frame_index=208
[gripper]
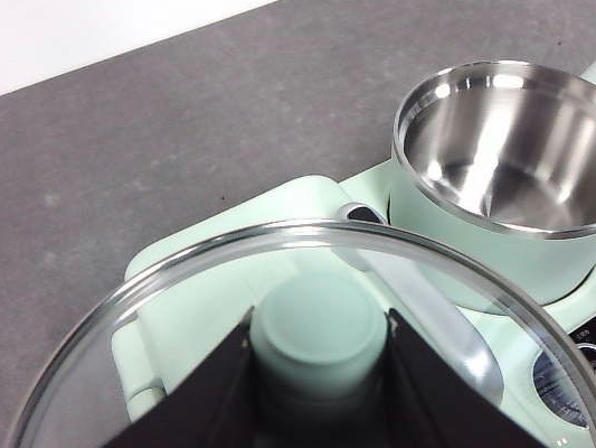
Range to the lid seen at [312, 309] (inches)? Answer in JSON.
{"value_in": 4.0}
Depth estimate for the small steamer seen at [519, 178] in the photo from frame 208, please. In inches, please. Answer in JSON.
{"value_in": 15.6}
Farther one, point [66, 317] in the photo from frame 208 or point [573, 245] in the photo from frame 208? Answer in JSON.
{"value": "point [66, 317] in the photo from frame 208"}
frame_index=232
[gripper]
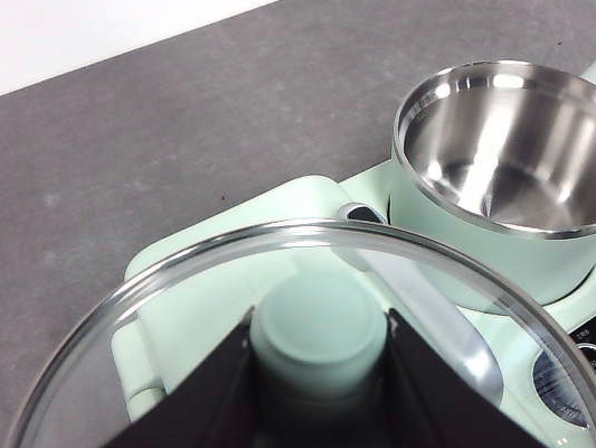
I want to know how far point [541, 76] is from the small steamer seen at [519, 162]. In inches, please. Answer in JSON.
{"value_in": 2.7}
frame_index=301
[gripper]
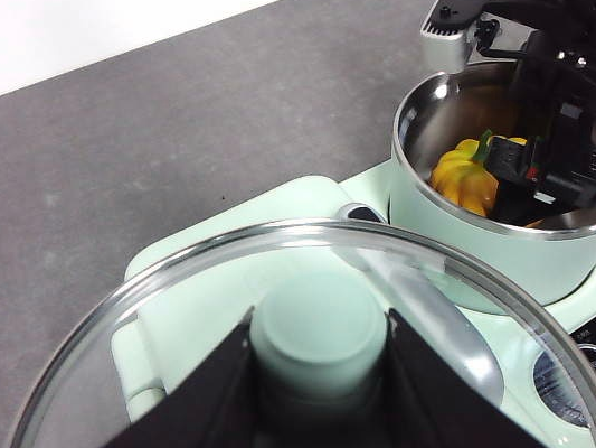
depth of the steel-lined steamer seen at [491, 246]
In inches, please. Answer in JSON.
{"value_in": 11.5}
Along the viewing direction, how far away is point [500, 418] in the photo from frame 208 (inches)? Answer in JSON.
{"value_in": 3.0}
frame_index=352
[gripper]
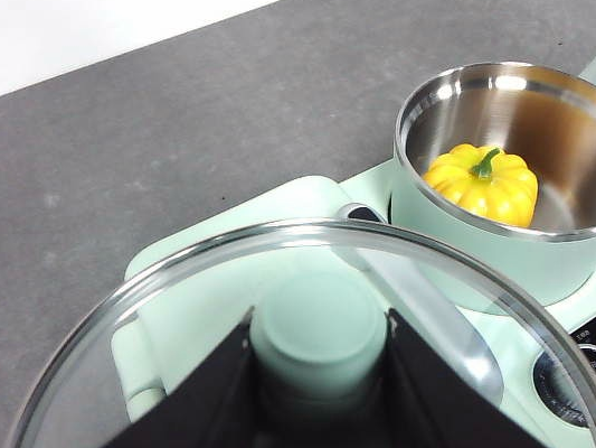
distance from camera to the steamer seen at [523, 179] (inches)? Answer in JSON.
{"value_in": 13.6}
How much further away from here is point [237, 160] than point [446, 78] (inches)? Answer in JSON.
{"value_in": 6.5}
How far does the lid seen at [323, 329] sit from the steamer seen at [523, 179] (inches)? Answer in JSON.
{"value_in": 11.7}
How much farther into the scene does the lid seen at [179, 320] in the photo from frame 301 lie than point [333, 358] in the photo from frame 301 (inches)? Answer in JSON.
{"value_in": 8.4}
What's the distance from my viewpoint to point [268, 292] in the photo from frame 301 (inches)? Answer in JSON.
{"value_in": 4.1}
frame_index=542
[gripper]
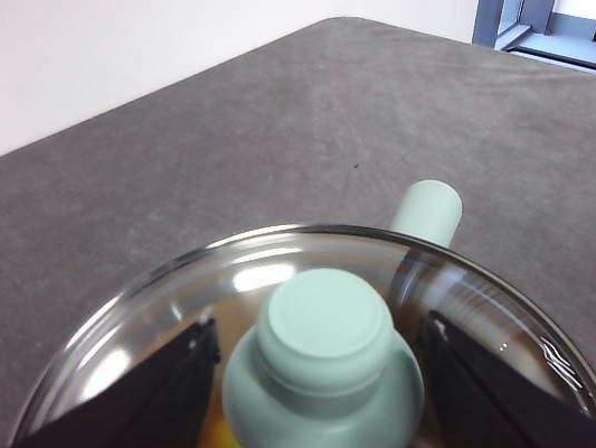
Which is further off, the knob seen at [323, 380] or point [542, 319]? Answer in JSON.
{"value": "point [542, 319]"}
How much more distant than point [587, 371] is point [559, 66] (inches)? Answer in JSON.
{"value_in": 21.0}
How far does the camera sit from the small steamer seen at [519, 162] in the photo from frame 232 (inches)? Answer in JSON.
{"value_in": 15.4}
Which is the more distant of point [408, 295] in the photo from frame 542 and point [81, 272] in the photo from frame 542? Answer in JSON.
{"value": "point [81, 272] in the photo from frame 542"}
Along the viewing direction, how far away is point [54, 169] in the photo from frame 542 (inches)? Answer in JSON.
{"value_in": 19.7}
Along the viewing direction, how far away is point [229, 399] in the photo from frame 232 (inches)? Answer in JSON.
{"value_in": 3.6}
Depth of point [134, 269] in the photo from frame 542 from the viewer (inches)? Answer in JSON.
{"value_in": 15.5}
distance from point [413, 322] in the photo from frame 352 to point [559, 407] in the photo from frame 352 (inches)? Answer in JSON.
{"value_in": 4.0}
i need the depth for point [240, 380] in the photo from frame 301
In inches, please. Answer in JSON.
{"value_in": 3.6}
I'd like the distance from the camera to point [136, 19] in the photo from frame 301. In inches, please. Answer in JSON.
{"value_in": 24.8}
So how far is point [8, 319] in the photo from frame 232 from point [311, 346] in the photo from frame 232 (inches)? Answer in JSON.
{"value_in": 16.2}
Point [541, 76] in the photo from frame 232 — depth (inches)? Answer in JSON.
{"value_in": 14.1}
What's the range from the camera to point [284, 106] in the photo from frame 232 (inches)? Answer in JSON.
{"value_in": 22.4}
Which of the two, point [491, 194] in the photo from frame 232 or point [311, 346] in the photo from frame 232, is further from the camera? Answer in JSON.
{"value": "point [491, 194] in the photo from frame 232"}
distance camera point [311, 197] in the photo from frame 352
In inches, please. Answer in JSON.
{"value_in": 14.5}
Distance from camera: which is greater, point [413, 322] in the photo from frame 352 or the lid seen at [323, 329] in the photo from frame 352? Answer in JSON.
{"value": "point [413, 322] in the photo from frame 352"}
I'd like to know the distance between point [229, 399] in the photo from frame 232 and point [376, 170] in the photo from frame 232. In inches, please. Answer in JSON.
{"value_in": 13.9}
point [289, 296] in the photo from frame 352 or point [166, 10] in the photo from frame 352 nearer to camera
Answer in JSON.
{"value": "point [289, 296] in the photo from frame 352"}
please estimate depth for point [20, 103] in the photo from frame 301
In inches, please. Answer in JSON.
{"value_in": 23.5}
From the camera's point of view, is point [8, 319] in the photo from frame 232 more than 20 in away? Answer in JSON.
{"value": false}
